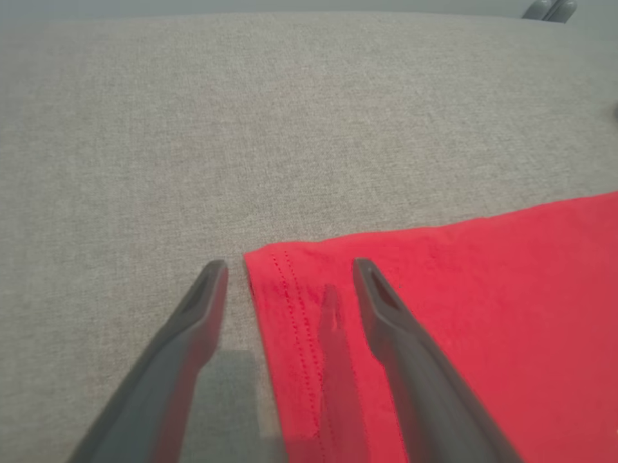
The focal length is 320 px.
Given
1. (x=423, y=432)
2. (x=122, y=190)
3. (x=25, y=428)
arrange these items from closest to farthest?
(x=423, y=432), (x=25, y=428), (x=122, y=190)

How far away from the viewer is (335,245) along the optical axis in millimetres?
146

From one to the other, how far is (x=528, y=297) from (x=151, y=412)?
164 millimetres

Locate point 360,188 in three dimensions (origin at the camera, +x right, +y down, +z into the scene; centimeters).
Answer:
(2.7, -2.3, 16.7)

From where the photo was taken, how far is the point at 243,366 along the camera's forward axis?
0.119 meters

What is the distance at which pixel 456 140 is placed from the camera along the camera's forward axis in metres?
0.198

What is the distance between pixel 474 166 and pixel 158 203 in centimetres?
17.5

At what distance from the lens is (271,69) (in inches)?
7.82

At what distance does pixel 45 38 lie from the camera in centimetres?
17.9

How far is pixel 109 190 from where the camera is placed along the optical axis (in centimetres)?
14.0

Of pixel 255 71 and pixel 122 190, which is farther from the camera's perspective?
pixel 255 71

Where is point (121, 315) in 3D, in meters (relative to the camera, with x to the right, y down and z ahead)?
(-0.073, 0.033, 0.118)

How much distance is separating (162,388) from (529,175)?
223 mm

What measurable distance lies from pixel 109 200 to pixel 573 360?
8.72 inches

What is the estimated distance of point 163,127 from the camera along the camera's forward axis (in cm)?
16.1

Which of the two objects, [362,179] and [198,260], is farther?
[362,179]

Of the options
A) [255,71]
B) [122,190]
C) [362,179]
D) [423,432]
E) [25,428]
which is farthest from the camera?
[255,71]

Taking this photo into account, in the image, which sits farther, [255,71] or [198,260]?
[255,71]

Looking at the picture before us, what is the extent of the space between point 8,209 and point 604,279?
28.7cm

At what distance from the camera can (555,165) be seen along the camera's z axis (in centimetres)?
20.6

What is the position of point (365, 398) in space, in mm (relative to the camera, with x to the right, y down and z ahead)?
(22, 65, 120)

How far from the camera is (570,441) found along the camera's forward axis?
12.5cm

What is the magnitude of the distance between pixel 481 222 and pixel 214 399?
0.152m
